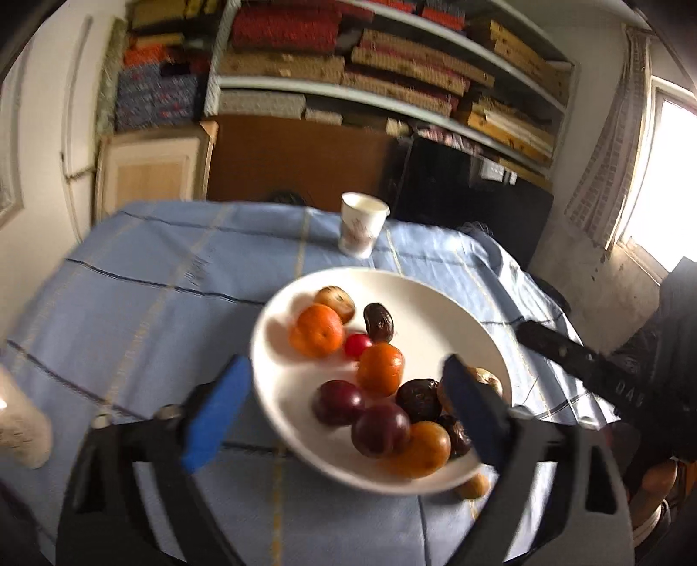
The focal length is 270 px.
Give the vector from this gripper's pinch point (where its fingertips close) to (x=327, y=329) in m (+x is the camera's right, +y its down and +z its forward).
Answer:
(-0.014, 0.000, 0.092)

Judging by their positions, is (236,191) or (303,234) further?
(236,191)

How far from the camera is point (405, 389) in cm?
21.0

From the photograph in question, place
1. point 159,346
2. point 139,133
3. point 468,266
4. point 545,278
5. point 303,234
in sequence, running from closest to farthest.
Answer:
point 159,346 < point 303,234 < point 468,266 < point 139,133 < point 545,278

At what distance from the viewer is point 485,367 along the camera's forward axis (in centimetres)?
25.8

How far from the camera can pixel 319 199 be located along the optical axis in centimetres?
118.0

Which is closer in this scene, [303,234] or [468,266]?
[303,234]

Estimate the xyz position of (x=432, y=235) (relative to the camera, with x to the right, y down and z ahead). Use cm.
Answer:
(18.7, -11.0, 54.4)

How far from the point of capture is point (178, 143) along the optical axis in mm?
878

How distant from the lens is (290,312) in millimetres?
259

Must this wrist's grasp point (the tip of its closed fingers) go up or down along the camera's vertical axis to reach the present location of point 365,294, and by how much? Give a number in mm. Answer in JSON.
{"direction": "up", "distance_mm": 27}

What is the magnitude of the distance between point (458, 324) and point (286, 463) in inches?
9.60

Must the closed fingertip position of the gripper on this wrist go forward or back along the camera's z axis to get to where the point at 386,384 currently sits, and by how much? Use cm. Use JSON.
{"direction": "forward", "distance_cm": 7.0}

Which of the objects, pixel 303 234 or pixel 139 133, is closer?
pixel 303 234

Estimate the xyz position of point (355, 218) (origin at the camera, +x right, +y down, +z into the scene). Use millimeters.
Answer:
(15, -100, 380)

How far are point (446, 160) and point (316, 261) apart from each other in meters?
0.986

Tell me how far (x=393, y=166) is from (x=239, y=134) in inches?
27.92

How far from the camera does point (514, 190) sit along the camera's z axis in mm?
1150

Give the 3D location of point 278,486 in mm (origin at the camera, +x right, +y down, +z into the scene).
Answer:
(-47, 142, 148)

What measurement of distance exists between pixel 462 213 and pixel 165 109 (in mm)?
1573

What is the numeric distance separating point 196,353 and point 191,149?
1085mm

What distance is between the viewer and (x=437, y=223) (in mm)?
1215

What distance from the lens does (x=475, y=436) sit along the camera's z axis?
75 mm

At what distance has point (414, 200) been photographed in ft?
3.766

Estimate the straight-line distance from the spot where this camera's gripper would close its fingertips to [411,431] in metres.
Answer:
0.084

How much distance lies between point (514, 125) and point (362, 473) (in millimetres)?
1571

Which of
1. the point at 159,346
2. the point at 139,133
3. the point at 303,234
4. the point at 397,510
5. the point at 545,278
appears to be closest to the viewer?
the point at 397,510
